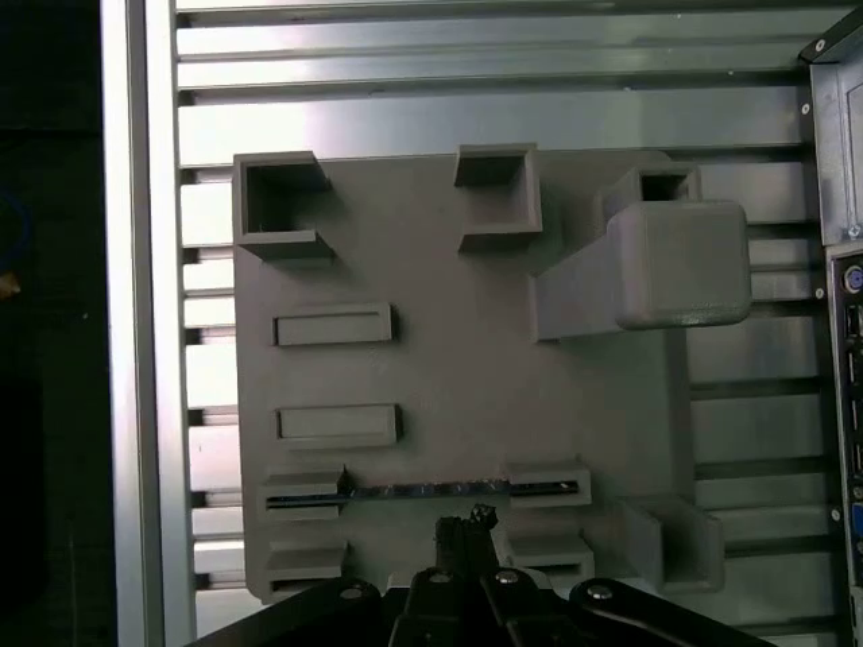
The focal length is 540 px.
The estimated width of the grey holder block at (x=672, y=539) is 4.1 cm.
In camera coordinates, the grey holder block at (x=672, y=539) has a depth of 23.6 cm.
